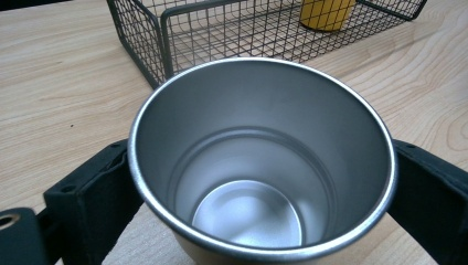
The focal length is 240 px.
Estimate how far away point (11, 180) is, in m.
0.151
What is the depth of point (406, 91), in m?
0.226
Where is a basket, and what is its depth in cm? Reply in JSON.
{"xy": [178, 34], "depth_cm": 28.6}
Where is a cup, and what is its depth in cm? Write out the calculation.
Location: (323, 13)
Edge pixels: (300, 15), (348, 15)
Apparent span = 348 - 300 = 48 px
True span ~ 5.6 cm
Distance = focal length * true span / apparent span = 240 * 5.6 / 48 = 28.0 cm
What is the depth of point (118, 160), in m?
0.072
